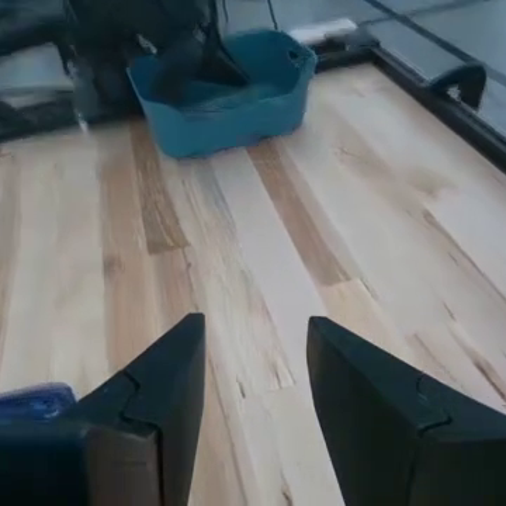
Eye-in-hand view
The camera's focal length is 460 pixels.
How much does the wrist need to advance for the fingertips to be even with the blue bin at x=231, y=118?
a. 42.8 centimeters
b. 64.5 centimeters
a. 42.8 centimeters
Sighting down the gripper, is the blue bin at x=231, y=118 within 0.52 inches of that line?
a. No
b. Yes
a. No
